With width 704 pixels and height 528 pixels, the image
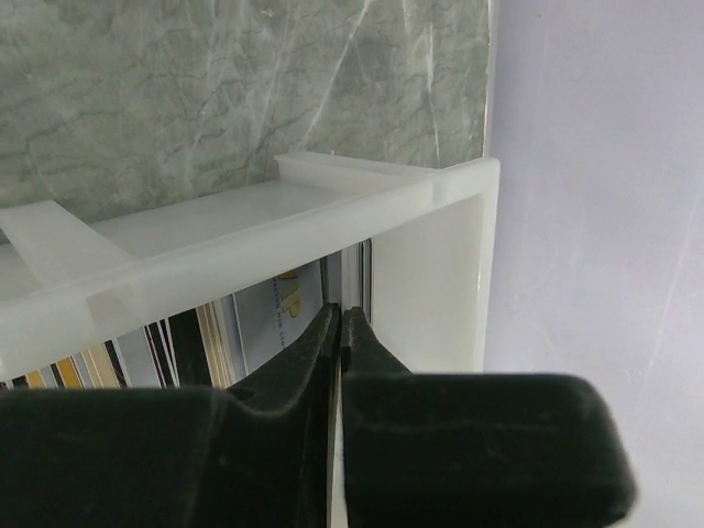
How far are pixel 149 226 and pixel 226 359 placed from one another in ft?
0.208

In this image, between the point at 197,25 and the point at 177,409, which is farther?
the point at 197,25

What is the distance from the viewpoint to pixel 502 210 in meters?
0.354

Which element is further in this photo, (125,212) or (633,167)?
(633,167)

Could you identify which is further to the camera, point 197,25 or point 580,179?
point 580,179

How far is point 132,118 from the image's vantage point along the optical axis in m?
0.135

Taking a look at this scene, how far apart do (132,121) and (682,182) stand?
0.297 meters

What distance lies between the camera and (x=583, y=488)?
29 mm

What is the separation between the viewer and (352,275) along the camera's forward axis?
204mm

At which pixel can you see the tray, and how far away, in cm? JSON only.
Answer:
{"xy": [275, 233], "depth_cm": 9.8}

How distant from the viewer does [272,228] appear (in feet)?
0.323

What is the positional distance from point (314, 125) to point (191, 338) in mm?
99

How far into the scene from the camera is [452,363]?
0.600 ft

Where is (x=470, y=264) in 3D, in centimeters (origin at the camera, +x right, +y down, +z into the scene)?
(4.1, 0.1, 16.3)

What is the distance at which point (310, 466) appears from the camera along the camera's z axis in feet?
0.216

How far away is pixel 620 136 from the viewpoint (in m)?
0.277

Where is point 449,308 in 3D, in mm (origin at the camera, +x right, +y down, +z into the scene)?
(36, 19, 175)

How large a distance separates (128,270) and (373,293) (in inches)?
5.31
